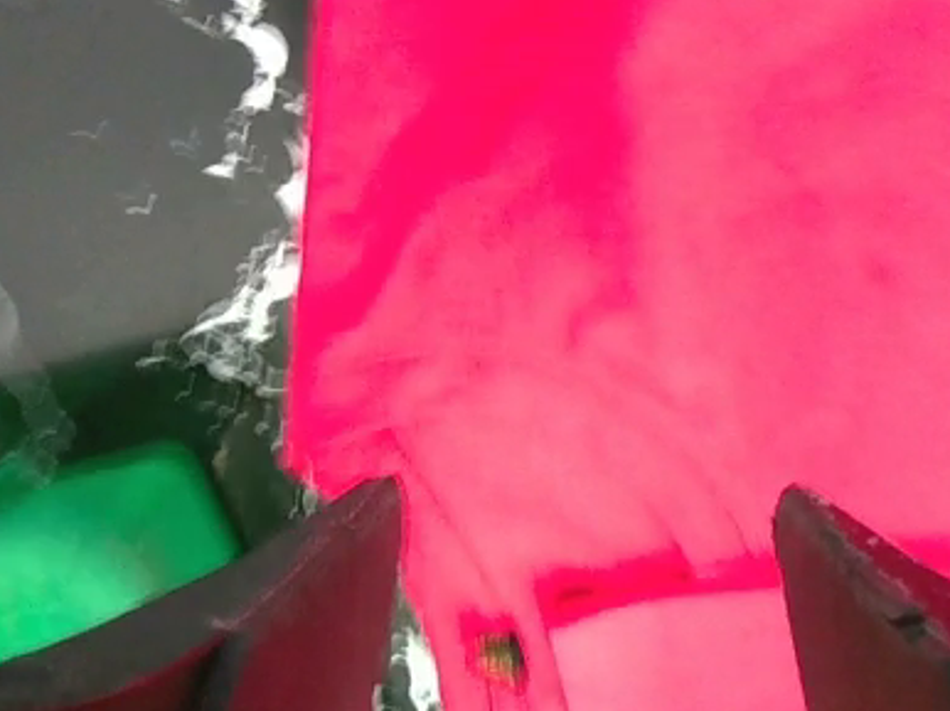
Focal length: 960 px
the red cloth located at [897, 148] depth estimate:
21.0cm
the red cloth lateral side vs the fingertips:
right
